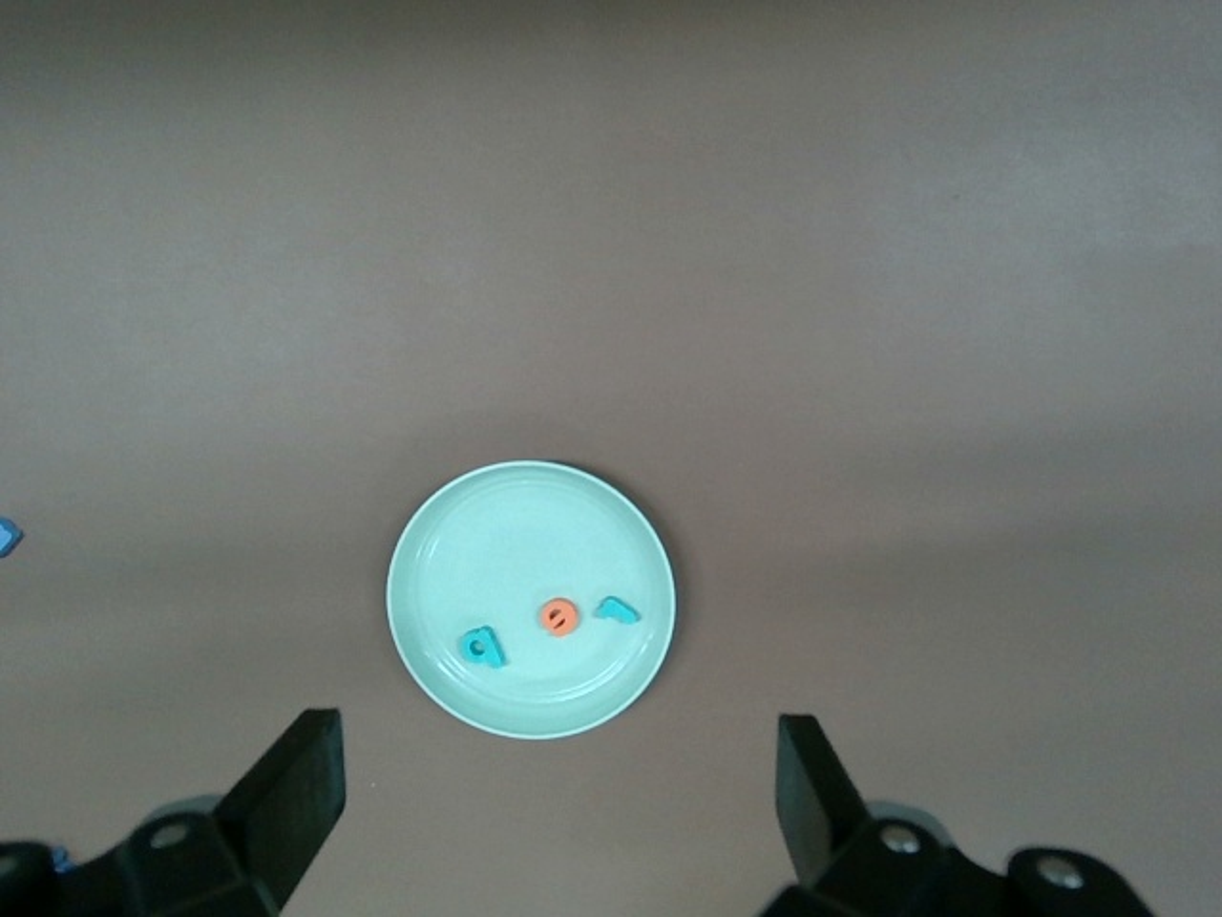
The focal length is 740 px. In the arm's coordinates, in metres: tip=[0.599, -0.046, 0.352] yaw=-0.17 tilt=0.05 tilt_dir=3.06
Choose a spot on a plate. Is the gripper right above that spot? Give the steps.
Plate: pixel (531, 581)
Going straight down, the gripper lands at: (617, 491)
Offset right in the picture ≈ -0.063 m
Offset up in the picture ≈ -0.067 m
Picture right, in the arm's axes = (cos(yaw), sin(yaw)) = (cos(-0.17), sin(-0.17)) = (0.986, -0.169)
Picture up, in the arm's axes = (-sin(yaw), cos(yaw)) = (0.169, 0.986)
Move = offset right × picture right + offset up × picture up = -0.063 × (0.986, -0.169) + (-0.067) × (0.169, 0.986) = (-0.073, -0.055) m
Goal = tip + move = (0.599, -0.046) + (-0.073, -0.055) = (0.526, -0.101) m
Distance to move = √((-0.073)² + (-0.055)²) = 0.091 m
Lined up (within 0.02 m)? 0.091 ≥ 0.02, so no
